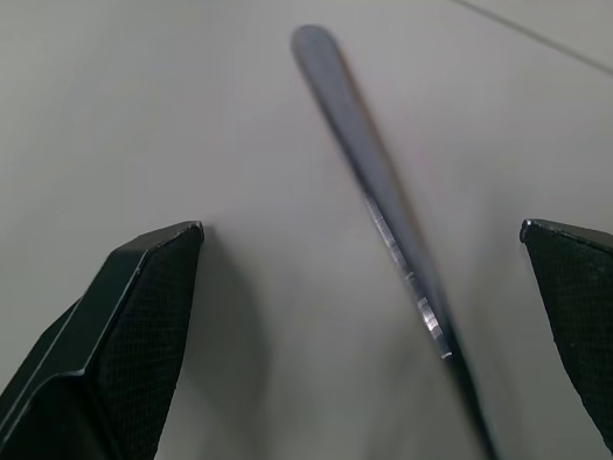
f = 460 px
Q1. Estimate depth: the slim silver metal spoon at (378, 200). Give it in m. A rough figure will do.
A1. Estimated at 0.11 m.

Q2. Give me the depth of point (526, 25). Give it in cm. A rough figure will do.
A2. Somewhere near 15 cm.

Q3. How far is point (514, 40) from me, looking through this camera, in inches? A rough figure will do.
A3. Estimated at 6 in.

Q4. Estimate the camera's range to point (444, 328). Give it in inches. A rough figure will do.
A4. 4 in from the camera.

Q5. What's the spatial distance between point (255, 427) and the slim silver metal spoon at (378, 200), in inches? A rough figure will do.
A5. 2 in or so.

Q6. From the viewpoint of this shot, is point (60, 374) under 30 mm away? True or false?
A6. False

